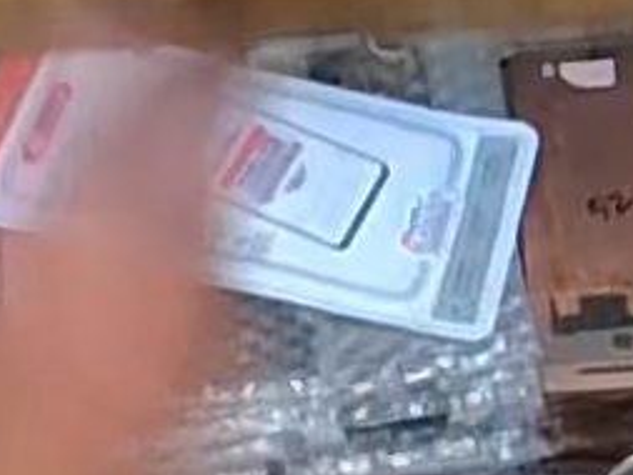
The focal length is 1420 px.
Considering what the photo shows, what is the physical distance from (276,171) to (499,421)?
0.12 m

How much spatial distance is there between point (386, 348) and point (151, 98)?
13.5cm

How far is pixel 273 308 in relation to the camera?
50.5 centimetres

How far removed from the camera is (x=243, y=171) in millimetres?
529

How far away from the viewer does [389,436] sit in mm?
500

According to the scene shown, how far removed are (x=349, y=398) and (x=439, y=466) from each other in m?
0.04

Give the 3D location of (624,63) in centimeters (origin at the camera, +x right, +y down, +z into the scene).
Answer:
(12.6, -7.1, 57.7)

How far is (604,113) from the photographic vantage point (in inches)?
22.52

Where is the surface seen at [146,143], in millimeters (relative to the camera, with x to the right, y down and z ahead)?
(-63, -35, 534)

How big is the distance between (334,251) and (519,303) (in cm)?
7.0

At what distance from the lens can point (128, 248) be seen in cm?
51.3

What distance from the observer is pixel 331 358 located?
0.50m

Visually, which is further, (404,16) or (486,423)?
(486,423)

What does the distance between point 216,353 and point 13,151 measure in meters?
0.11

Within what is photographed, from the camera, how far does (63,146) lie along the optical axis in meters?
0.53

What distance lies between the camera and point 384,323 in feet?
1.64

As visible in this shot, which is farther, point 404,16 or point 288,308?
point 288,308

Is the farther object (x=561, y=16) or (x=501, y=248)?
(x=501, y=248)

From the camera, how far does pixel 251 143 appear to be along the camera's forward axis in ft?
1.75

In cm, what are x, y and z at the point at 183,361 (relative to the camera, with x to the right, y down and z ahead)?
(-4.6, 4.3, 49.6)

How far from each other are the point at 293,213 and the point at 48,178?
0.09 meters
